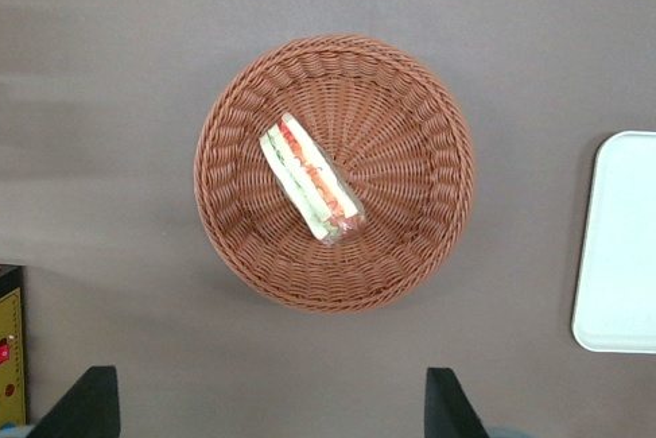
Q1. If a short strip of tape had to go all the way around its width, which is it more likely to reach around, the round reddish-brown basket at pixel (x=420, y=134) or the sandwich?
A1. the sandwich

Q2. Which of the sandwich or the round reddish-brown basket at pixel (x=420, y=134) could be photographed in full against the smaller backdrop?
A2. the sandwich

